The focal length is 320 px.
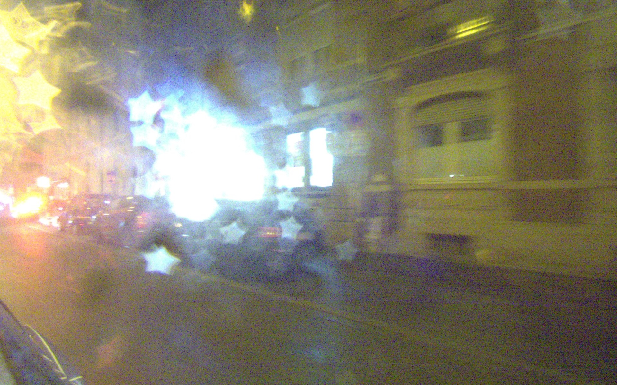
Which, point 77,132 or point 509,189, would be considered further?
point 77,132

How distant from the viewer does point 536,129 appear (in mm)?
6082

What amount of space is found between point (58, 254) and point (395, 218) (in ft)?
29.9

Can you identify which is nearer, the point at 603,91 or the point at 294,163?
the point at 603,91

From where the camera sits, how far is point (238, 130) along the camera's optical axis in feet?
40.4

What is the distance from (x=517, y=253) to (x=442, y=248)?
1.45 m

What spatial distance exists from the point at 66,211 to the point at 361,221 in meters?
13.7

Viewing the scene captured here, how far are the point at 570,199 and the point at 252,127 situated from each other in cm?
928

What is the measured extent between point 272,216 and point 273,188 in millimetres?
5354

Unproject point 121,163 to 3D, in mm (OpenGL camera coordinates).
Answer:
(-11470, 1740, -20218)

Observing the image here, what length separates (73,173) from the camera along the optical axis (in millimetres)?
27669

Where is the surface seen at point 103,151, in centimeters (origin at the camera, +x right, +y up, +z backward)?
(-1404, 275, -2254)

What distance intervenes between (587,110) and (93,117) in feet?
92.6

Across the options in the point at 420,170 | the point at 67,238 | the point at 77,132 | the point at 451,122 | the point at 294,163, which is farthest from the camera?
the point at 77,132

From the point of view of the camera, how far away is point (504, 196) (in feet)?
20.9

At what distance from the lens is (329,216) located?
29.8 feet

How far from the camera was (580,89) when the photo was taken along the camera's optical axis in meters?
5.69

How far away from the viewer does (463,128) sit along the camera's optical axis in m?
12.9

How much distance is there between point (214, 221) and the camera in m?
6.17

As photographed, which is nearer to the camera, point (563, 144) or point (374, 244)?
point (563, 144)

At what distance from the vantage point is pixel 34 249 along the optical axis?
9923 mm

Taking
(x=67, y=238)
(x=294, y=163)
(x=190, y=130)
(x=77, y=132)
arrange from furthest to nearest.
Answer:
(x=77, y=132)
(x=190, y=130)
(x=67, y=238)
(x=294, y=163)

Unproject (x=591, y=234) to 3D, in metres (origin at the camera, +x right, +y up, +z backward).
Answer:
(4.89, -0.71, -5.46)
